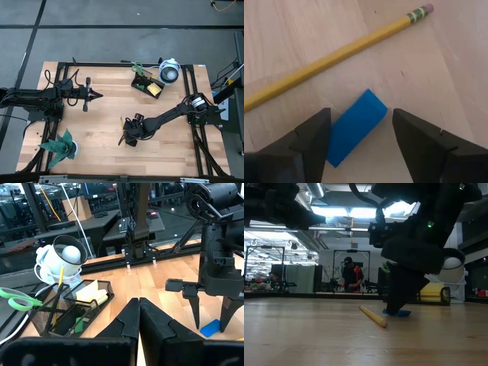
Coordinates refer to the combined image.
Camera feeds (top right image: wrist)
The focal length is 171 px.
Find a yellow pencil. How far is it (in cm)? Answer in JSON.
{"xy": [308, 73], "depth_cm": 9.4}
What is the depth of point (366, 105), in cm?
9.7
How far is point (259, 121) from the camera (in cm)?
8.5
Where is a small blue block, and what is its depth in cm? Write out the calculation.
Pixel: (354, 127)
Endpoints: (340, 116), (363, 139)
Size in pixels = √((363 − 340)² + (139 − 116)²) = 33 px
Actual size ≈ 1.8 cm
Distance = focal length × actual size / size in pixels = 171 × 1.8 / 33 = 9.3 cm
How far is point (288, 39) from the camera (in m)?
0.094
